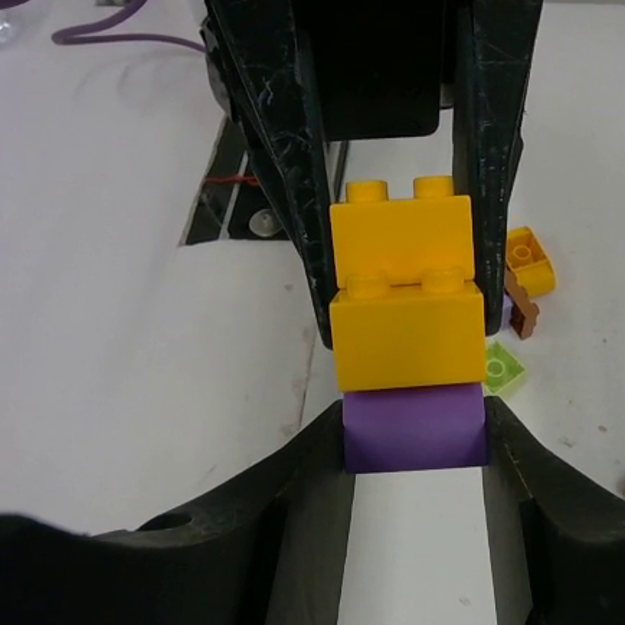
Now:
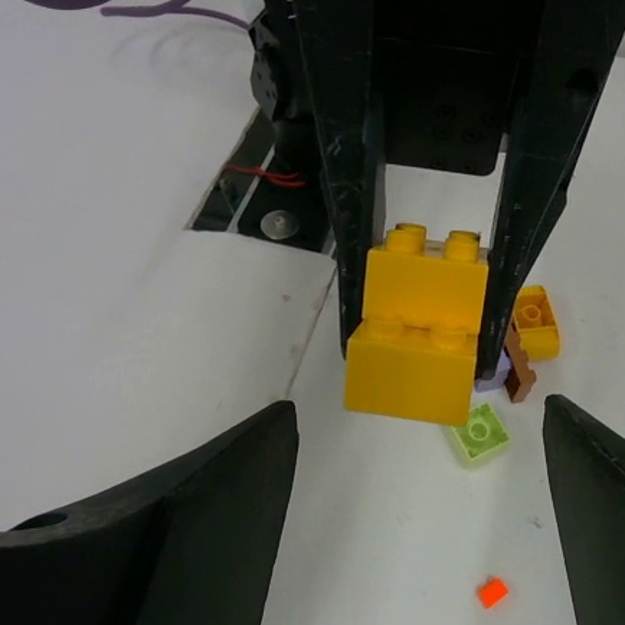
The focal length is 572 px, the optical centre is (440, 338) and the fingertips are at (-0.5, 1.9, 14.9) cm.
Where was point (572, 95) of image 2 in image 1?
out of view
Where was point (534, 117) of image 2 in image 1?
[487, 20]
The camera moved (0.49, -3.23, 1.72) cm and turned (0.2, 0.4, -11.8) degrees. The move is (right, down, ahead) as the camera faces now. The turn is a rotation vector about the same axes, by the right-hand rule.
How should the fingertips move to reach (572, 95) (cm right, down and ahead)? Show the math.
In image 1: out of view, so can't triangulate
Depth ≈ 14.1 cm
Right of the camera = (x - centre x) · depth / focal length = (572 - 440) · 14.1 / 572 = 3.3 cm
Down from the camera = (y - centre y) · depth / focal length = (95 - 338) · 14.1 / 572 = -6.0 cm
From the fingertips = (right, down, depth) - fingertips = (3.3, -6.0, 14.1) - (-0.5, 1.9, 14.9) = (3.8, -7.9, -0.8) cm
Between the fingers? no
